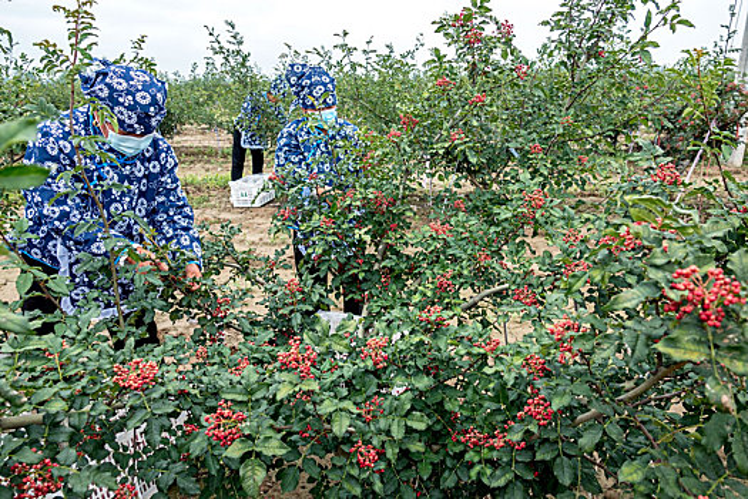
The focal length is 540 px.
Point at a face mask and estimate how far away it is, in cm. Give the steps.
Position in the image: (128, 143)
Opposite edges: (107, 141), (150, 143)
Apparent size = sqrt((150 - 107)^2 + (143 - 141)^2) = 43 px
Actual size ≈ 14.2 cm
Distance from the camera = focal length * actual size / apparent size = 540 * 14.2 / 43 = 178.3 cm
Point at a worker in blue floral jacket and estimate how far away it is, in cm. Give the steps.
Position in the image: (127, 191)
Opposite edges: (70, 311), (130, 69)
Apparent size = sqrt((130 - 70)^2 + (311 - 69)^2) = 249 px
Actual size ≈ 82.2 cm
Distance from the camera = focal length * actual size / apparent size = 540 * 82.2 / 249 = 178.3 cm
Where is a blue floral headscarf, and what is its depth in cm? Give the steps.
Position in the image: (127, 94)
Opposite edges: (87, 69), (163, 119)
Apparent size = sqrt((163 - 87)^2 + (119 - 69)^2) = 91 px
Actual size ≈ 28.9 cm
Distance from the camera = focal length * actual size / apparent size = 540 * 28.9 / 91 = 171.5 cm
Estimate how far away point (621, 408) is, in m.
1.083
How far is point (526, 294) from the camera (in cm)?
145.6
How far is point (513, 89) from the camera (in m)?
2.063
